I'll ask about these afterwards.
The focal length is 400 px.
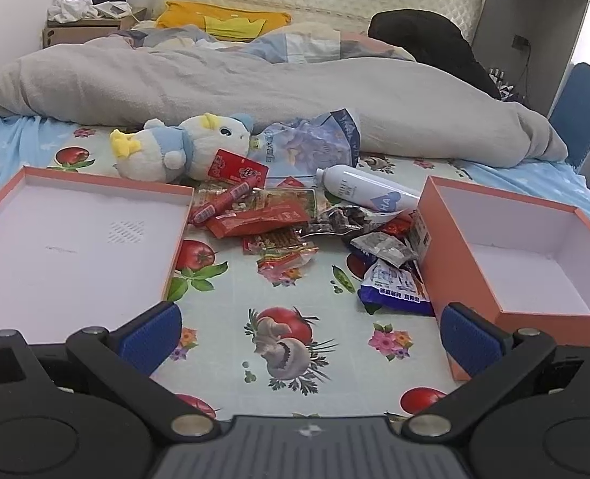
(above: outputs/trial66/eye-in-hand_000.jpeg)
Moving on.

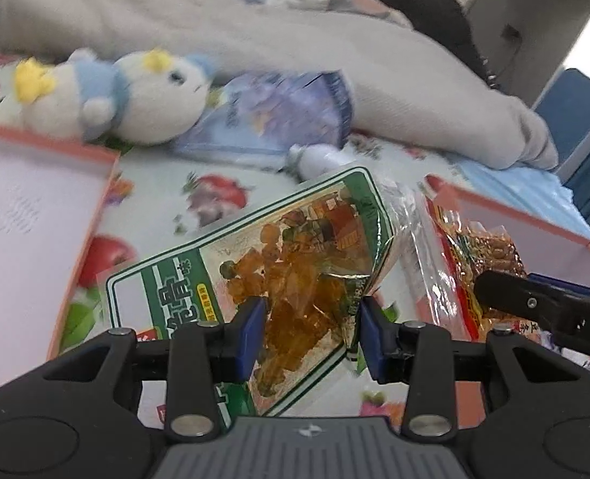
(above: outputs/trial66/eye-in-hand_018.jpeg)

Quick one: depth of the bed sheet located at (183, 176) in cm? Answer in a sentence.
The image puts the bed sheet located at (183, 176) at a depth of 45.9 cm.
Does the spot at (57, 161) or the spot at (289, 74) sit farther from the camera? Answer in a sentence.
Ranking the spot at (57, 161) and the spot at (289, 74) by depth, the farther comes out as the spot at (289, 74).
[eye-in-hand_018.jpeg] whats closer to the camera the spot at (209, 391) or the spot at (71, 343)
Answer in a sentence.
The spot at (209, 391) and the spot at (71, 343) differ in depth, and the closer of them is the spot at (209, 391).
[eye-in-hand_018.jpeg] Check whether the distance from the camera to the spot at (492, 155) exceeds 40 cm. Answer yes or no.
Yes.
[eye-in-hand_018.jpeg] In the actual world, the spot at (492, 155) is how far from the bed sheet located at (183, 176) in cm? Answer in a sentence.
From the spot at (492, 155) to the bed sheet located at (183, 176) it is 71.5 cm.
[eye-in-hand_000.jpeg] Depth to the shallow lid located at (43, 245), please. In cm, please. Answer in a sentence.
The camera sees the shallow lid located at (43, 245) at a depth of 47.5 cm.
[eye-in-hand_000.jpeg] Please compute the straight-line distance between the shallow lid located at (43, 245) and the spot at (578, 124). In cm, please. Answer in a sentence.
distance from the shallow lid located at (43, 245) to the spot at (578, 124) is roughly 224.6 cm
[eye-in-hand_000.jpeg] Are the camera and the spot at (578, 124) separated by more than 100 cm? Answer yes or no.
Yes.
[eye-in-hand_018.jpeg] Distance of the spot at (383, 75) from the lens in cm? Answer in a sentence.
The distance between the camera and the spot at (383, 75) comes out to 75.9 cm.
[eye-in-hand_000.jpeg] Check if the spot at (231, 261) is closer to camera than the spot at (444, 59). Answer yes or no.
Yes.
